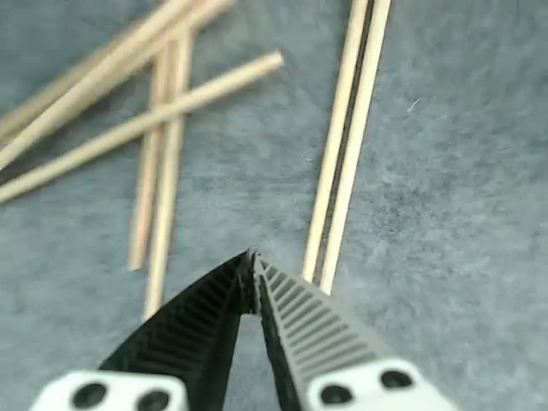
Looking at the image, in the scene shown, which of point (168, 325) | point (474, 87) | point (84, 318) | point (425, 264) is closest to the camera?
point (168, 325)

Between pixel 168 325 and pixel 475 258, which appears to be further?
pixel 475 258

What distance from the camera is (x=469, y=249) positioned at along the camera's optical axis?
0.168 meters

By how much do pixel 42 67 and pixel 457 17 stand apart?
0.566ft

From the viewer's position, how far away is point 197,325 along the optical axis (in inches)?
3.77

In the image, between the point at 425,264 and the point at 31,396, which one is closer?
the point at 425,264

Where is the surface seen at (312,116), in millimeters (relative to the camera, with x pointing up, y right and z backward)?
(37, 16, -162)

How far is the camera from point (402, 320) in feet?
0.598

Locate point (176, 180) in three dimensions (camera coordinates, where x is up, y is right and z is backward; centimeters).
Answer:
(1.2, -4.5, -17.8)

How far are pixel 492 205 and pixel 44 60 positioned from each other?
20.2 cm

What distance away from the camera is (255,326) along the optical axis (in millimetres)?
194

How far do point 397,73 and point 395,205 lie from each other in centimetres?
5.4

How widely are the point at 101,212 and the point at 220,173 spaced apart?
6.4cm

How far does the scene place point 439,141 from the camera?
0.517 ft

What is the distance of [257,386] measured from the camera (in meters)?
0.204

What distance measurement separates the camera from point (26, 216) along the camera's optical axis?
0.636ft

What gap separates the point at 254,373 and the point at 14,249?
140 mm

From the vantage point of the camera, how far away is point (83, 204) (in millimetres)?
188

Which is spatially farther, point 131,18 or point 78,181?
point 78,181

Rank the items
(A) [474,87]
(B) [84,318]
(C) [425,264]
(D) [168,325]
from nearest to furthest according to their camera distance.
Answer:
(D) [168,325], (A) [474,87], (C) [425,264], (B) [84,318]

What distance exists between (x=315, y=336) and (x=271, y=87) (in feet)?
0.349

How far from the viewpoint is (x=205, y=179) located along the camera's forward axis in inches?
6.94

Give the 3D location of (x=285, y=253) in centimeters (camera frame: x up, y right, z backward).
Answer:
(-2.2, 0.5, -18.1)
